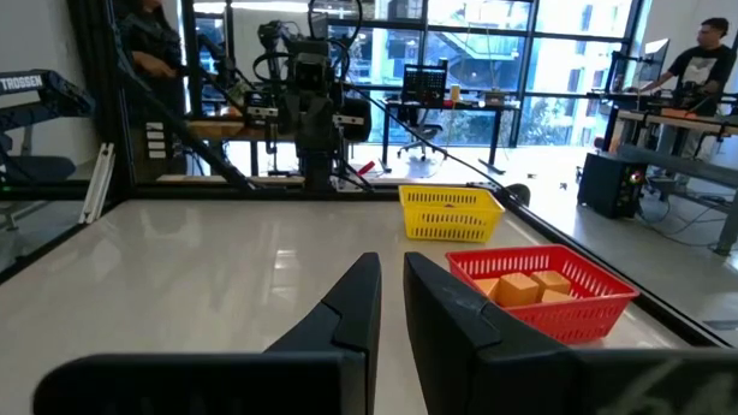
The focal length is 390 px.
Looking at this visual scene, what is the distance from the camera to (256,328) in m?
0.370

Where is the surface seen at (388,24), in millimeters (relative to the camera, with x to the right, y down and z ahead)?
(207, -1931, 4118)

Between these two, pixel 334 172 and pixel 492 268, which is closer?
pixel 492 268

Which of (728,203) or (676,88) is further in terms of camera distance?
(676,88)

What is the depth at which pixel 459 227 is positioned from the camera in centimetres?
58.0

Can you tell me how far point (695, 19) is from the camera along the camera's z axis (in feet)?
11.538

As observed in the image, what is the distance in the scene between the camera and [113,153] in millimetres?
672

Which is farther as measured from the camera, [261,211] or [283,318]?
[261,211]

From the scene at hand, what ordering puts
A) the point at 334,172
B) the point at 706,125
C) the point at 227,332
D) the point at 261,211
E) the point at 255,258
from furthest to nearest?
the point at 706,125 → the point at 334,172 → the point at 261,211 → the point at 255,258 → the point at 227,332

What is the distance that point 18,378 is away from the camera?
0.980 ft

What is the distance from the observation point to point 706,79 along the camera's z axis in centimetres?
316.3

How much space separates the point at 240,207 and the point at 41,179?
1.227 feet

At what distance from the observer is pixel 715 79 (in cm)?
315.0

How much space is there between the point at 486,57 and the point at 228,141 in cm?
350.0

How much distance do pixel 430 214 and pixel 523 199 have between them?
0.998 feet

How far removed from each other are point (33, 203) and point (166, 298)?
475mm

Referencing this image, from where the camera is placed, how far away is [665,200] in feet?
11.319

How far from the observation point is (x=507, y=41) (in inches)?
169.03

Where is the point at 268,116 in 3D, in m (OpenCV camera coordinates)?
(-0.145, -0.131, 0.559)

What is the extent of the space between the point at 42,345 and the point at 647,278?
276.4 centimetres

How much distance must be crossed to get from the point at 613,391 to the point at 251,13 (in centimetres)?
388.6

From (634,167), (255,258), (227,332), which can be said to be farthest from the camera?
(634,167)

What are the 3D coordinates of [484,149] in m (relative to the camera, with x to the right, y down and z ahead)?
(1.409, -0.702, 4.769)
